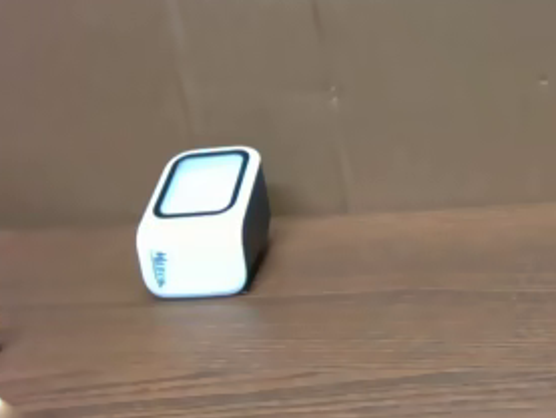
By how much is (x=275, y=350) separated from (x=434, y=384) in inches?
4.73

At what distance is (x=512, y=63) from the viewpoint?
21.93 inches

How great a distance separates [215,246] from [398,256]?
15.4cm

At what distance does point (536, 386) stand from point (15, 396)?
1.138ft

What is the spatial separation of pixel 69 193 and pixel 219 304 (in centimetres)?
30.6

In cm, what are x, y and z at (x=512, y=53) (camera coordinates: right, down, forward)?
(20.7, -13.7, 55.4)

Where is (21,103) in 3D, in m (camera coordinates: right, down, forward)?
(-0.263, -0.109, 0.735)

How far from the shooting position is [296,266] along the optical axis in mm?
573

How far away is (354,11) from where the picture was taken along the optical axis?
585 millimetres

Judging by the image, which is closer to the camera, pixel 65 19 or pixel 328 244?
pixel 328 244

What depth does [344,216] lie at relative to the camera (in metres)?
0.653

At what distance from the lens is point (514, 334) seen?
418 mm

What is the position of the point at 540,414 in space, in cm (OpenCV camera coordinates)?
(14.8, 11.6, 34.4)

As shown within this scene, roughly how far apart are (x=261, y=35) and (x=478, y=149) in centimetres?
22.9

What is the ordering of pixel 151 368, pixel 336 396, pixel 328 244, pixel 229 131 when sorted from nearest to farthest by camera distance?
pixel 336 396 < pixel 151 368 < pixel 328 244 < pixel 229 131

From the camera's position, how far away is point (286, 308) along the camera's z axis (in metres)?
0.510

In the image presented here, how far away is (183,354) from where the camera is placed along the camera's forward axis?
1.568 ft

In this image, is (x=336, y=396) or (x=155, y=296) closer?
(x=336, y=396)

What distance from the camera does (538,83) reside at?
0.556 metres

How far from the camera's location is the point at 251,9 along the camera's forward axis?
0.614 metres

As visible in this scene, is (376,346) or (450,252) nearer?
(376,346)

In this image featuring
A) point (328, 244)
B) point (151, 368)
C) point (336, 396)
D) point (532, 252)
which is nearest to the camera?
point (336, 396)

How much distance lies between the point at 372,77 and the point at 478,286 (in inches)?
8.94
